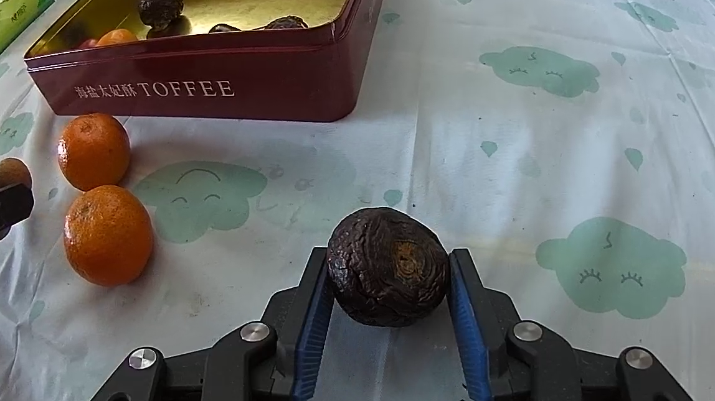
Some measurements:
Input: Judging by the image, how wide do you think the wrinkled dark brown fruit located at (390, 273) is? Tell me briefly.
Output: Around 35 mm across.
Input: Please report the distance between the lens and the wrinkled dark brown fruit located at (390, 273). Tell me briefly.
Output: I'd say 102 mm.
